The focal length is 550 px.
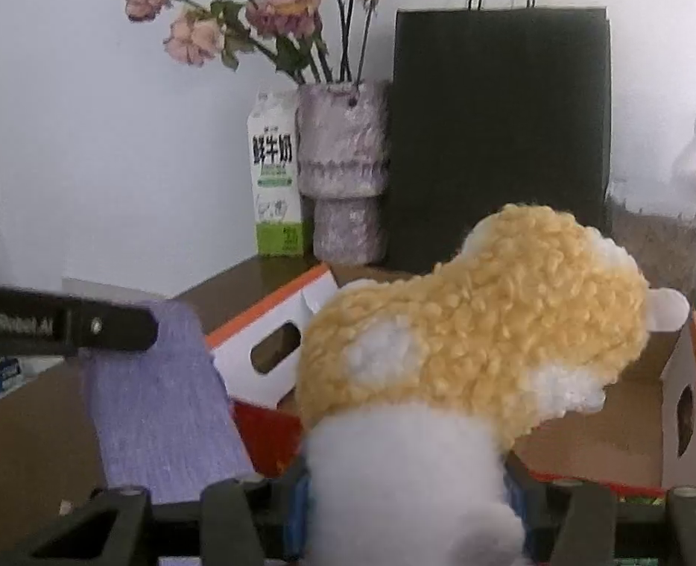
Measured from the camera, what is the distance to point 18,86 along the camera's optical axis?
1194mm

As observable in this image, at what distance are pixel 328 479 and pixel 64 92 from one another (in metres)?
1.289

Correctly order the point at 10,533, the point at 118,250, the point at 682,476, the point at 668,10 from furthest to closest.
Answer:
1. the point at 118,250
2. the point at 668,10
3. the point at 10,533
4. the point at 682,476

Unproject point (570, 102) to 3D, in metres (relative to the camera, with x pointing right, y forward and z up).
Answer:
(0.229, 0.529, 0.194)

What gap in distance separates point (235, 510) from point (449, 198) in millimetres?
589

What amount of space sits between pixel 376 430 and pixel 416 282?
0.039 metres

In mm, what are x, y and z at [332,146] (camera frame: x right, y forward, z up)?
(-21, 682, 171)

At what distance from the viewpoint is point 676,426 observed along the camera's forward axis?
31.7cm

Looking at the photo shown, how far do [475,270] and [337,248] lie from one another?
2.040 feet

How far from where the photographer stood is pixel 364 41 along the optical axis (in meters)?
0.690

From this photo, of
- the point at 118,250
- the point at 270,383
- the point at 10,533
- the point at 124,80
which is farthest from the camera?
the point at 118,250

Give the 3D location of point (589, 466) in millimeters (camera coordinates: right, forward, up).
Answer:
(158, 327, -120)

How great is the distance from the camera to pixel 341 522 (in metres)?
0.097

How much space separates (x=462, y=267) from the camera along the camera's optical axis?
13.0cm

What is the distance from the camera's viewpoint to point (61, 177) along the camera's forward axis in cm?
120.0

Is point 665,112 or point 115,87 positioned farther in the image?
point 115,87

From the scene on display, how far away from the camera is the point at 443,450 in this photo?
0.348 feet

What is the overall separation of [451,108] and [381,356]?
0.542 m

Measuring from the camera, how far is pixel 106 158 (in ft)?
3.590

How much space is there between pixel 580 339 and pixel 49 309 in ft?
0.447

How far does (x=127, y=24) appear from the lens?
95.2 cm

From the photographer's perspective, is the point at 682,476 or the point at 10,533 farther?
the point at 10,533

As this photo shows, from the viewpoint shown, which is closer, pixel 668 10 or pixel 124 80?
pixel 668 10
